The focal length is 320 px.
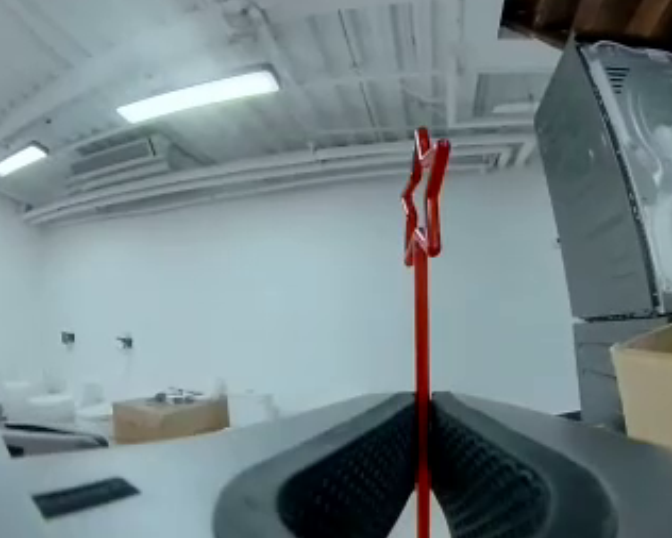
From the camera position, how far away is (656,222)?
0.49 m

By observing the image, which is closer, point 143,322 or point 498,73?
point 498,73

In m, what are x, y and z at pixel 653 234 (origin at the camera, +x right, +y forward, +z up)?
(0.710, 0.491, 0.063)

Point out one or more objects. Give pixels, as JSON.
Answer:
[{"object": "star stick", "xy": [424, 332]}]

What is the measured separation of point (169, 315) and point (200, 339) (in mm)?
471

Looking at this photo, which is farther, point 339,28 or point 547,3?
point 339,28

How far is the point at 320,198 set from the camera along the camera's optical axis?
9.833 feet

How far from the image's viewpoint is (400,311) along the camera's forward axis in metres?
2.60

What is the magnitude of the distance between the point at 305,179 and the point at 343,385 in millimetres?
1845

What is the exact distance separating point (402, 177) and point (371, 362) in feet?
5.40

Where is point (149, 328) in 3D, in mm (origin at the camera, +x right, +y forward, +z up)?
(-1951, 3319, -627)

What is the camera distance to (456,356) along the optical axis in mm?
2410

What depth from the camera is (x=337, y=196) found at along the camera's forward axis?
2948 mm

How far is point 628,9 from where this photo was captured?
0.77 metres

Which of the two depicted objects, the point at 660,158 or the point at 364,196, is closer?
the point at 660,158

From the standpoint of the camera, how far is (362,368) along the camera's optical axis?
2613 mm

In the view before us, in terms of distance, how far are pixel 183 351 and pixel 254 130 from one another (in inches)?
85.45

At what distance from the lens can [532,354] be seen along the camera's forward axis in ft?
7.27
